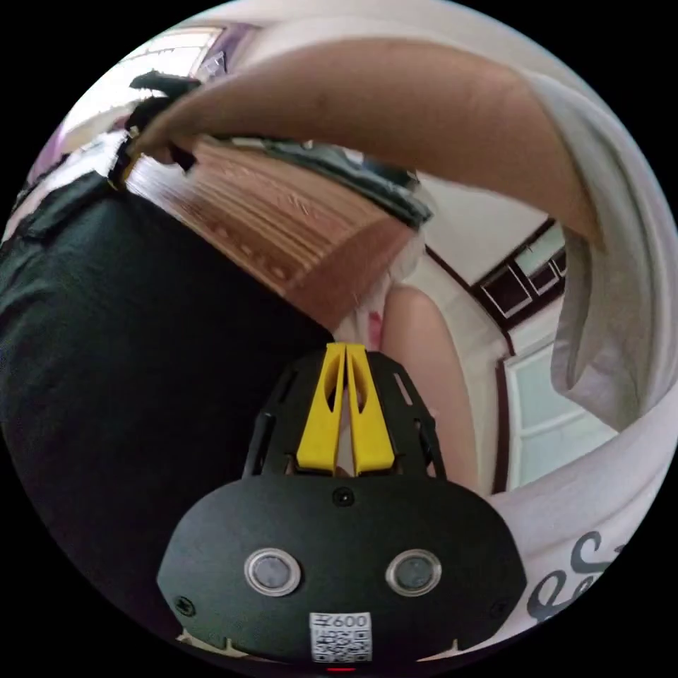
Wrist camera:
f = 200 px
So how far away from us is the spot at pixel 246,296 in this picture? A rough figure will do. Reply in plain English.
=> Its depth is about 31 cm.
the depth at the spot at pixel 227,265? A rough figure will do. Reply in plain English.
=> Close to 32 cm.
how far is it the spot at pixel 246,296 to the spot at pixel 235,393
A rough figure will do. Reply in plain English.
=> Looks like 16 cm.
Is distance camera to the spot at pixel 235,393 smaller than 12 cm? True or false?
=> False
